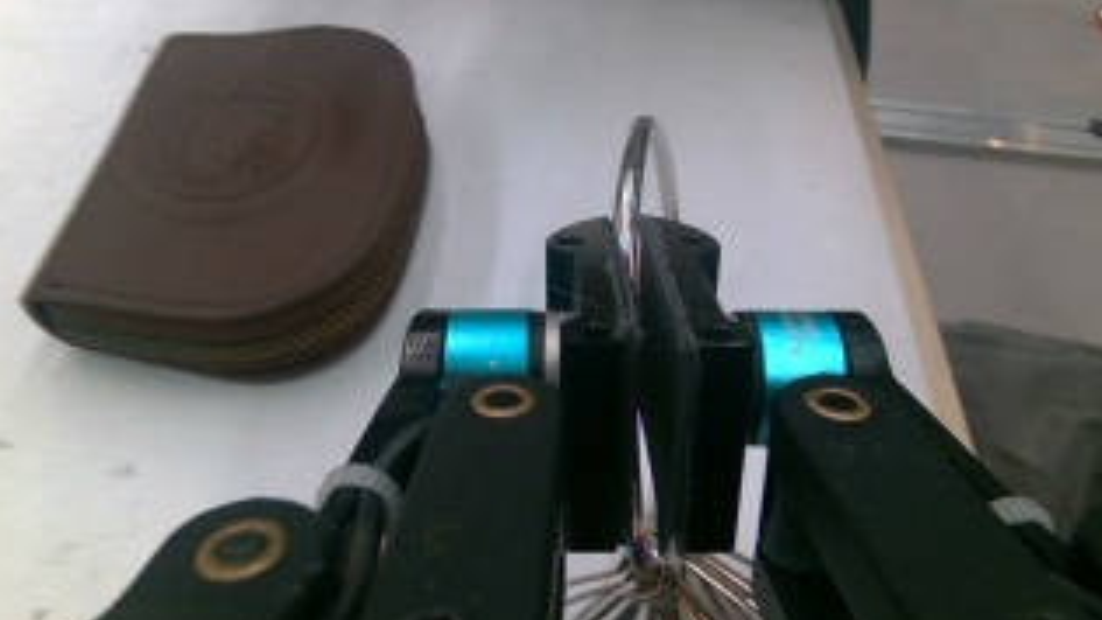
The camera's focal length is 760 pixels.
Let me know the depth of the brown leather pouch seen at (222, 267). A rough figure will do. Its depth is about 7 inches.
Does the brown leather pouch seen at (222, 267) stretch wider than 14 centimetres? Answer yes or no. No.
